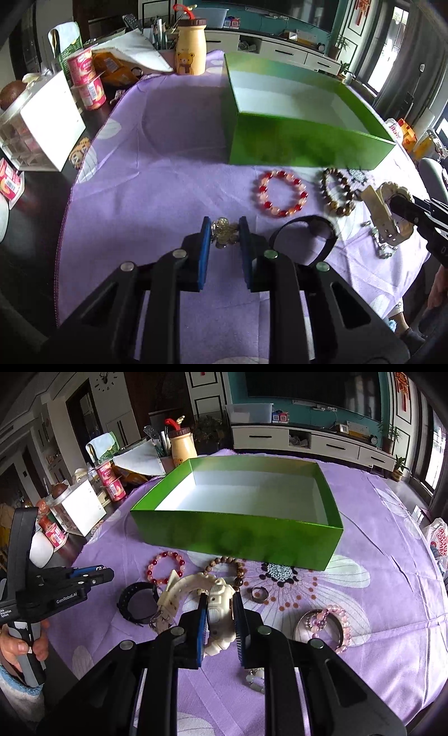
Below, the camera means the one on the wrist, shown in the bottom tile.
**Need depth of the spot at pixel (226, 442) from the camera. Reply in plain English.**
Roughly 169.3 cm.

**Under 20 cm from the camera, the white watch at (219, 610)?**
Yes

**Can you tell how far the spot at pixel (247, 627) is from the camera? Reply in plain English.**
Roughly 7.9 cm from the viewpoint.

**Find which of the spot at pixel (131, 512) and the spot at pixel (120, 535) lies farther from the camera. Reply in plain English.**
I'd go with the spot at pixel (120, 535).

